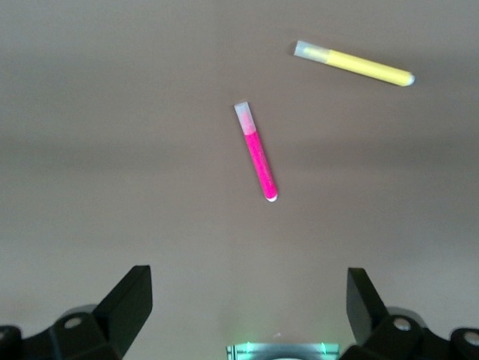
Prompt: what's the in-plane offset to the yellow pen at pixel (x=310, y=52) from the tool tip's line
Response: Right 5.0 cm, then up 14.3 cm.

Prompt: what's the in-plane offset to the magenta pen at pixel (x=241, y=108) from the tool tip's line
Response: Left 2.5 cm, then up 8.5 cm.

Prompt: Along the line the hand is pointing, how far ahead of the fingertips does the magenta pen at pixel (x=241, y=108) lie?
Response: 22.8 cm.

Prompt: Along the approach direction, how far must the gripper still advance to reach the yellow pen at pixel (x=310, y=52)?
Response: 20.4 cm.

